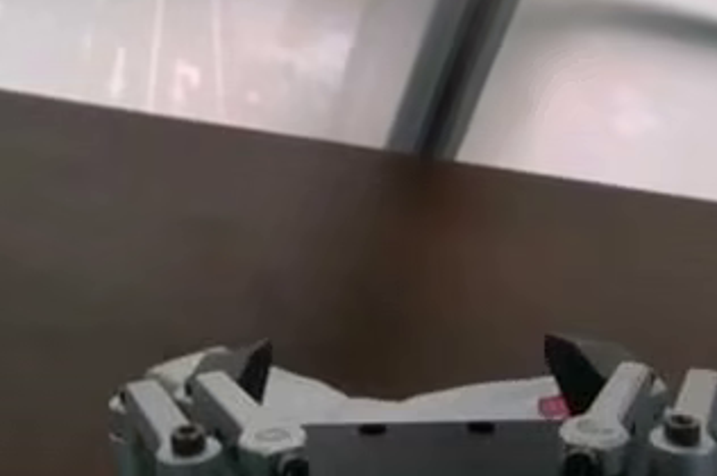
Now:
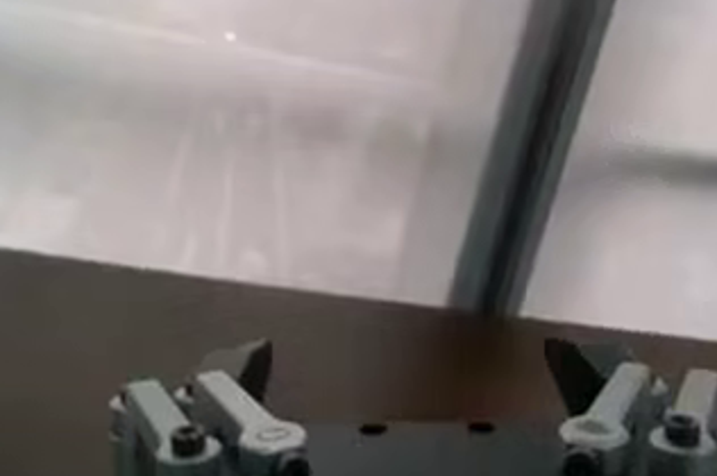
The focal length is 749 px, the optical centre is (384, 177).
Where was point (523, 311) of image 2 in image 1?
[464, 153]
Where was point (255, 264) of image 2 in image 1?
[191, 88]
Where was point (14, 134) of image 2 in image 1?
out of view
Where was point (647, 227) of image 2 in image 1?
[593, 74]
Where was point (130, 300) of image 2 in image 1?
[56, 127]
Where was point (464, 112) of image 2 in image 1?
out of view
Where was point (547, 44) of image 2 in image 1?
out of view
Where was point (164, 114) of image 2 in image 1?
out of view
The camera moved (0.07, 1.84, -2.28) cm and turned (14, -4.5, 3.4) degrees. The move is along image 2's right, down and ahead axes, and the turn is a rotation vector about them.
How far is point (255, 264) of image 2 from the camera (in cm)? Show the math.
Match in image 1: (191, 88)
Lens distortion: small
With the camera's turn undone = (191, 88) rotated by (-14, 4.5, -3.4) degrees = (253, 282)
Shift in y = 282 - 264 = 18 px
Pixels from centre = 282 - 177 = 105 px
Depth = (focal length * move down - pixels from centre * move ahead) / shift = (749 * 1.84 - 105 * (-2.28)) / 18 = (1378.16 - (-239.4)) / 18 = 1617.56 / 18 = 89.9 cm
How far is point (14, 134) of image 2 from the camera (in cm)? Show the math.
Match in image 1: out of view, so can't triangulate
Depth by eye ~ 79.9 cm
